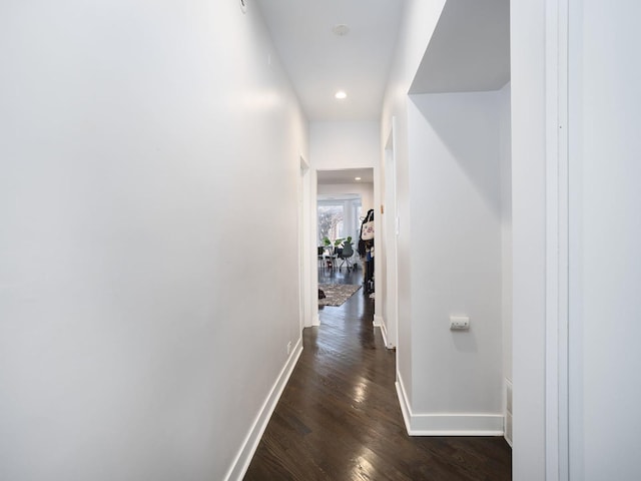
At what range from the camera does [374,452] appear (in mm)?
1773

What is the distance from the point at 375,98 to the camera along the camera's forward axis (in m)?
3.59

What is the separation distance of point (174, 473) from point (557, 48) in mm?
1529

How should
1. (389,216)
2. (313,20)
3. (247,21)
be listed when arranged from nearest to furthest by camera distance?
(247,21) < (313,20) < (389,216)

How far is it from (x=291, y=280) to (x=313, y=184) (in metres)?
1.60

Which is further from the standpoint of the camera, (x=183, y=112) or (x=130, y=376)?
(x=183, y=112)

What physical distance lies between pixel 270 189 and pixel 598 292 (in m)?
2.05

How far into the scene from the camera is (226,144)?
1517 mm

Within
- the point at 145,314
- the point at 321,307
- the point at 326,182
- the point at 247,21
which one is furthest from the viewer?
the point at 326,182

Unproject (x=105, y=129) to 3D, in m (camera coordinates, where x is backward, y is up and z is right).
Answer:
(-0.76, 0.27, -0.53)

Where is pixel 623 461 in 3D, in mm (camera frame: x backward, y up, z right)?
(-475, -338, 463)

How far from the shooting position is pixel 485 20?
4.17ft

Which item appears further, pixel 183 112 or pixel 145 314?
pixel 183 112

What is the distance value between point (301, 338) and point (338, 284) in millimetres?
4131

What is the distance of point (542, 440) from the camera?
24.2 inches

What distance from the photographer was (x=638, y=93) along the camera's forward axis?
17.3 inches

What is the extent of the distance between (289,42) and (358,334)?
10.4 feet

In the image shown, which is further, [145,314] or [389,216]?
[389,216]

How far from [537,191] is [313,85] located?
3076 mm

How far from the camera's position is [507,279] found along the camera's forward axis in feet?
6.12

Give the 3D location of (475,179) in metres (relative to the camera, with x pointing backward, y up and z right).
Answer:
(-1.92, 0.37, 0.95)

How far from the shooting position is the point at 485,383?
1937 mm

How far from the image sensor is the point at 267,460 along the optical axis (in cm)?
171
